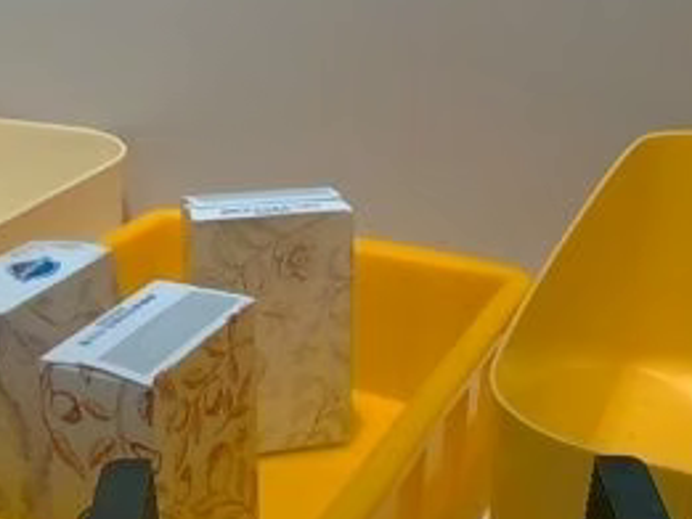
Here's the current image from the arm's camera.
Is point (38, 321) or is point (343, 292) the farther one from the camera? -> Point (343, 292)
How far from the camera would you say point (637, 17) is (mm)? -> About 460 mm
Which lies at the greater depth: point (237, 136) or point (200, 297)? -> Point (237, 136)
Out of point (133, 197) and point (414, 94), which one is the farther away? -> Point (133, 197)
